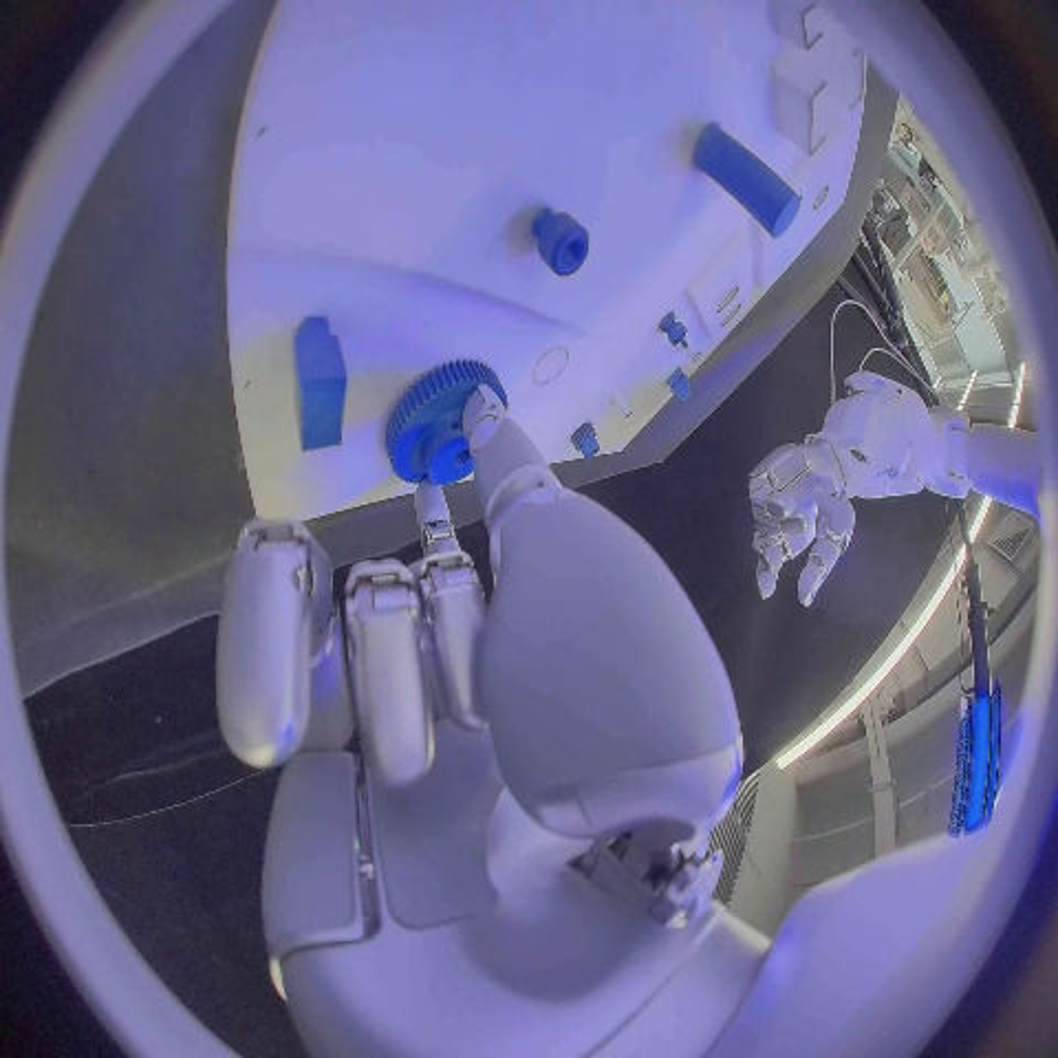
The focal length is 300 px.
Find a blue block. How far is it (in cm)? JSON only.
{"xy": [318, 382], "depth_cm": 5.9}
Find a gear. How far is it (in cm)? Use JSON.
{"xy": [439, 422], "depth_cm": 11.9}
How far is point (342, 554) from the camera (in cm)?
18.6
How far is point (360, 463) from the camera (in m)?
0.127
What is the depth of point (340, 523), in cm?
16.0
